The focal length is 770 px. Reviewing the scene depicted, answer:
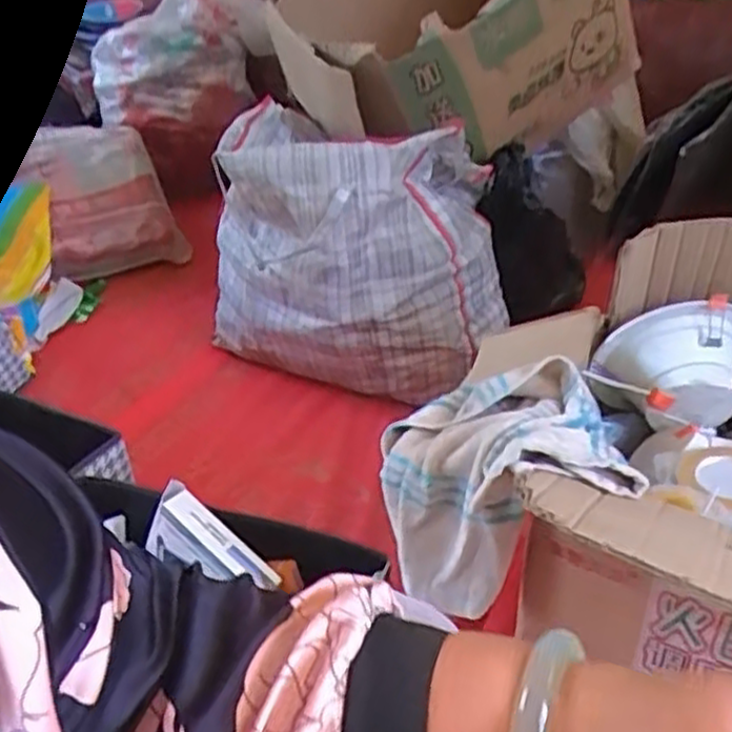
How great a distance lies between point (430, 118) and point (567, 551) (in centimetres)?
96.8

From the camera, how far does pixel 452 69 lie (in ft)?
4.949

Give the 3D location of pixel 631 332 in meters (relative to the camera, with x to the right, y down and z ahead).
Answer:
(0.287, -0.036, 0.836)

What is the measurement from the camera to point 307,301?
1.291m

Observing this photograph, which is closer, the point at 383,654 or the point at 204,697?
the point at 204,697

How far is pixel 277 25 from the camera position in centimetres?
157.1

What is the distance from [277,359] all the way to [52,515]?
45.45 inches

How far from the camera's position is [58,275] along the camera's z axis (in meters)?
1.880

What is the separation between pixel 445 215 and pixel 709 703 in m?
1.158

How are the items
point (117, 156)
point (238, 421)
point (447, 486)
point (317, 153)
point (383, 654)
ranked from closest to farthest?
point (383, 654)
point (447, 486)
point (317, 153)
point (238, 421)
point (117, 156)

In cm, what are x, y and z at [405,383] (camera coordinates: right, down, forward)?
(7.0, 3.1, 136.5)

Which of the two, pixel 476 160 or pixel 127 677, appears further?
pixel 476 160

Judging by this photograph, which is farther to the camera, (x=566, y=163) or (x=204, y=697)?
(x=566, y=163)

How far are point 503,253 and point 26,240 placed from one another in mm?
1108

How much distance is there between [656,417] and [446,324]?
0.496 m

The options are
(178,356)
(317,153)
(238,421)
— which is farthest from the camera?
(178,356)

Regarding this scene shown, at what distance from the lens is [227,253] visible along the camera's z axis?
1468 mm

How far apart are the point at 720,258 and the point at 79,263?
59.37 inches

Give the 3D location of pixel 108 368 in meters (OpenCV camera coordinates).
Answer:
(-0.563, 0.006, 1.695)

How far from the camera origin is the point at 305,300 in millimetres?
1291

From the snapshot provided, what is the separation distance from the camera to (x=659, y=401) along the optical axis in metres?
0.839

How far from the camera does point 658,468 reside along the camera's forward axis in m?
0.735

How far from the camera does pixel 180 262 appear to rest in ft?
6.743
